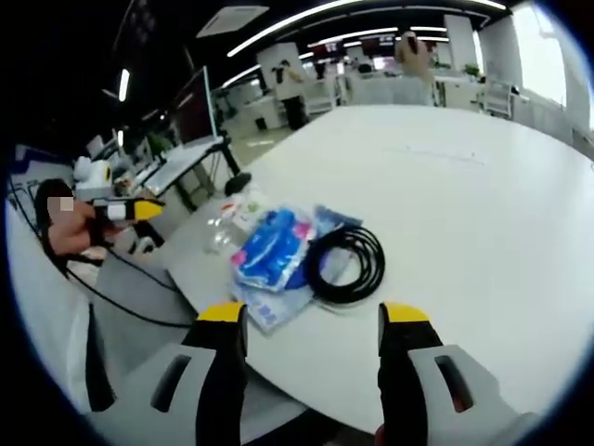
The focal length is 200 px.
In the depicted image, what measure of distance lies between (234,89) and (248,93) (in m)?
0.407

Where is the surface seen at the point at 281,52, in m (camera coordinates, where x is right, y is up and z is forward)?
(-0.501, 3.332, 2.917)

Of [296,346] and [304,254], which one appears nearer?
[296,346]

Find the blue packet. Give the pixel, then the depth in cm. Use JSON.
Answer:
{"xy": [272, 246], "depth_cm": 28.9}

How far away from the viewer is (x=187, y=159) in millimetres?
508

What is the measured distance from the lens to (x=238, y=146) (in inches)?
151.99

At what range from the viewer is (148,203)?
0.766ft

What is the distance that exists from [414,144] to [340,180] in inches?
10.63

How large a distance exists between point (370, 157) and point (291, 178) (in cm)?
21.4

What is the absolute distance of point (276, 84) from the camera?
2926 mm

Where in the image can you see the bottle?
[227,223]

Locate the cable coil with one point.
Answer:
(345, 264)

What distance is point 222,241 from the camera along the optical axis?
390 mm

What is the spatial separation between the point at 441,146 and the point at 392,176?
0.229 m

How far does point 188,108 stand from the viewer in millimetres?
525

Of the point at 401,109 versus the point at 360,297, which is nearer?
the point at 360,297

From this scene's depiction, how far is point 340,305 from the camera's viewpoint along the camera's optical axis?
0.738 feet

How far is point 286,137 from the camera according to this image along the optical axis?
131.88 inches

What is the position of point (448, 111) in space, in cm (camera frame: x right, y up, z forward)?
(70.1, 52.7, 67.6)

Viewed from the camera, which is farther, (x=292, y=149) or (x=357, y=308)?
(x=292, y=149)
